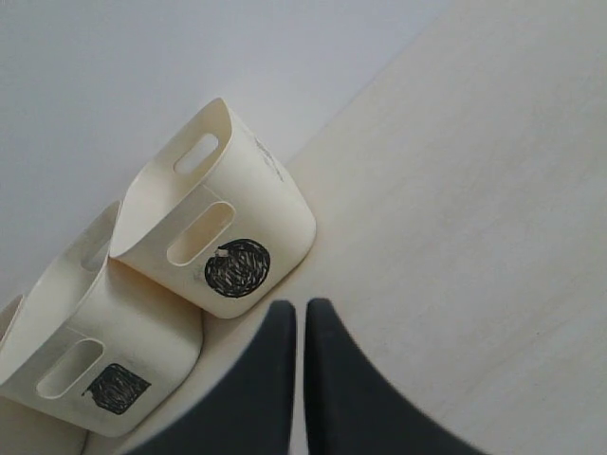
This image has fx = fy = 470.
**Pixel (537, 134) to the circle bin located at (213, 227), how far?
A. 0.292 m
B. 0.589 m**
A.

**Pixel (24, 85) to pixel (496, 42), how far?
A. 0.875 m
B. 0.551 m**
B.

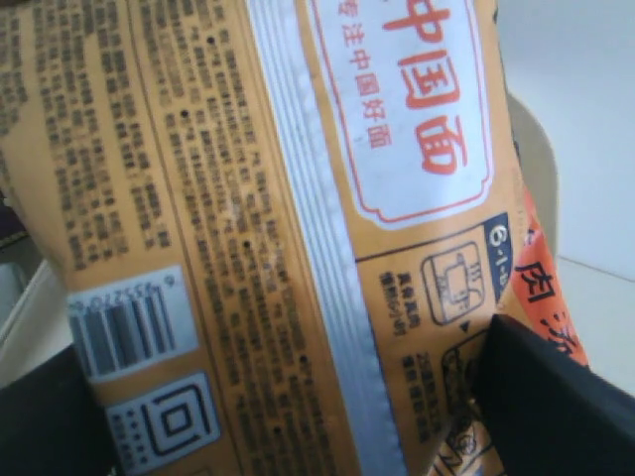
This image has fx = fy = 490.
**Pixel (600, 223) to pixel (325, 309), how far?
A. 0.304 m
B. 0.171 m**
A.

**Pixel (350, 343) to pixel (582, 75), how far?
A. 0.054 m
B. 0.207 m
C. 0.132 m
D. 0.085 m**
B.

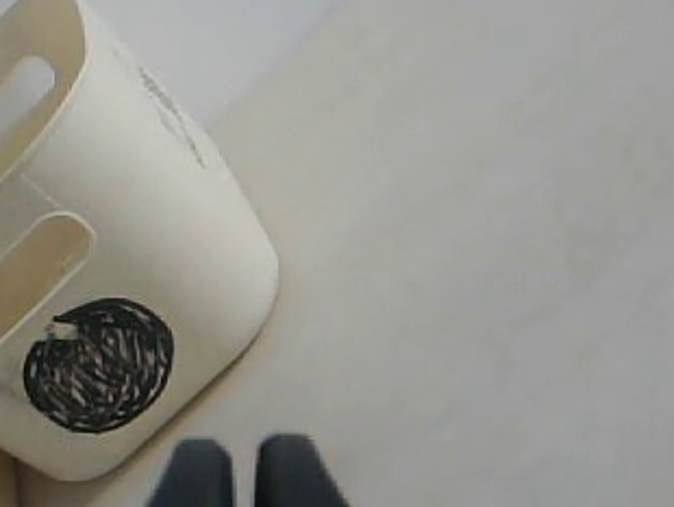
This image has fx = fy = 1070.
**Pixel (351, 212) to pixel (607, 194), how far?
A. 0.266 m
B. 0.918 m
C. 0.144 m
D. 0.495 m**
C.

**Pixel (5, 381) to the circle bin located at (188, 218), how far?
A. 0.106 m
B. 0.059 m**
A.

